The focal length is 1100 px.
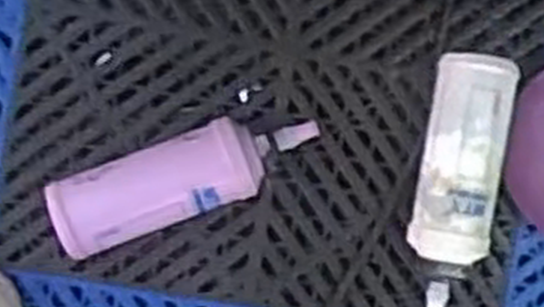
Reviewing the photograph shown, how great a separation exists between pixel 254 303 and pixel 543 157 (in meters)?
0.26

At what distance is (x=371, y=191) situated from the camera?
2.827ft

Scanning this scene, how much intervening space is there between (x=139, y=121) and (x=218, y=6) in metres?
0.10

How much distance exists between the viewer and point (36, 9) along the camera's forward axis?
2.716ft

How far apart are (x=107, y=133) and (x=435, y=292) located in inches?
10.98

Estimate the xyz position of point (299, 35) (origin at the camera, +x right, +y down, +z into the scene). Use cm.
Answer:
(2.1, -9.0, 85.2)

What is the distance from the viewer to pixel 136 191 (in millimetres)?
785

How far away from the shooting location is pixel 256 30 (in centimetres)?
84.9

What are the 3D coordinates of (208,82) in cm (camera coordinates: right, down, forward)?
(-4.9, -5.4, 84.9)

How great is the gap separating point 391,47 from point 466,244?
0.546ft

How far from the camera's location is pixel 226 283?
0.85 m

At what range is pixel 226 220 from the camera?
0.85 meters

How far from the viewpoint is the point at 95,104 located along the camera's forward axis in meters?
0.83

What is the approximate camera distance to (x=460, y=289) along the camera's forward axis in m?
0.86

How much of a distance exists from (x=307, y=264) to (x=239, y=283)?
5.5 centimetres

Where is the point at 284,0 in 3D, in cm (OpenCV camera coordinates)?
(1.0, -11.6, 85.3)

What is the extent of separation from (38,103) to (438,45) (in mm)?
309

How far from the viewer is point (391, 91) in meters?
0.86
